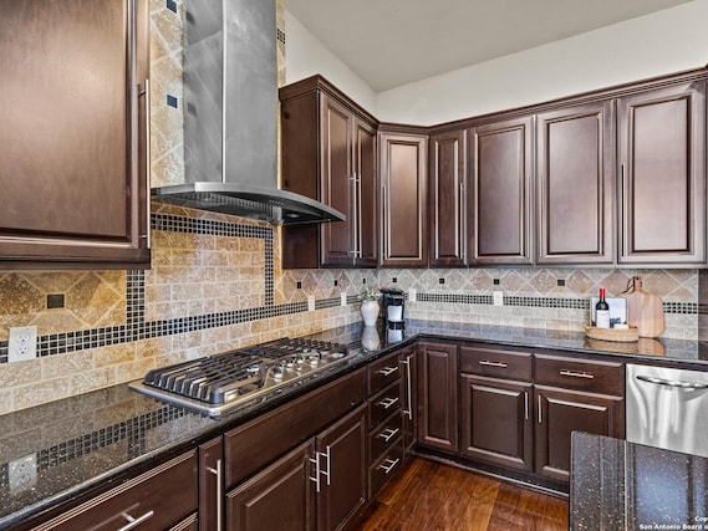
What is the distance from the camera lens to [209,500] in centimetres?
114

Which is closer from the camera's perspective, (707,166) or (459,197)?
(707,166)

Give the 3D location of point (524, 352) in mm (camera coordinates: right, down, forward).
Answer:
(1089, 556, 2386)

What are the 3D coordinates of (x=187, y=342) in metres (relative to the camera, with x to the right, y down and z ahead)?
(-0.81, 0.37, 1.78)

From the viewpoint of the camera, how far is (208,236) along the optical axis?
1891 mm

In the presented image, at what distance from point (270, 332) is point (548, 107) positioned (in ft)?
7.88

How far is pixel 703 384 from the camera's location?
1923 mm

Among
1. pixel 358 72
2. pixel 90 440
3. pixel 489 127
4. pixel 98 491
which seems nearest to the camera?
pixel 98 491

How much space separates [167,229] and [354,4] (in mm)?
1915

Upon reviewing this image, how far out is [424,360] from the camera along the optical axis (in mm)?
2672

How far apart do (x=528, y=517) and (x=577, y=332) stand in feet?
4.22

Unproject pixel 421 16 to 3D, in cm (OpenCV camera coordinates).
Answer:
(46, -170, 255)

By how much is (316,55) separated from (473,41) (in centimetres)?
120

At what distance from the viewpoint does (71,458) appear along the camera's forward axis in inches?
36.6

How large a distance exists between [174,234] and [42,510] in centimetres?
117

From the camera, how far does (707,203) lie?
7.02 feet

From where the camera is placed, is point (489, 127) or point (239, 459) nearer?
point (239, 459)

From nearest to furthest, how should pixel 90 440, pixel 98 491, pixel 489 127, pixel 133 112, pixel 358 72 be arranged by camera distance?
pixel 98 491, pixel 90 440, pixel 133 112, pixel 489 127, pixel 358 72

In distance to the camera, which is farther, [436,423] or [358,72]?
[358,72]

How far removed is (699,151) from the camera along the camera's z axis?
7.08 feet

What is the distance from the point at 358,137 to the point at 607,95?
1614 mm

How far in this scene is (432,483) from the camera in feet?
8.11

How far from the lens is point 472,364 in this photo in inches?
100
